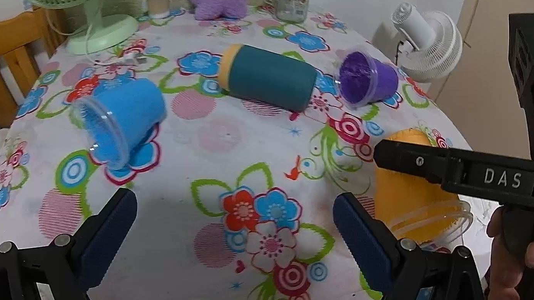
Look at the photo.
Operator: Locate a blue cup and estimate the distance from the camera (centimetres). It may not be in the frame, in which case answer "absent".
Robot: (124,120), 19.1 centimeters
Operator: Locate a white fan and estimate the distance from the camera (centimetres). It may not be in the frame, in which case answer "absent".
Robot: (428,47), 55.2 centimeters
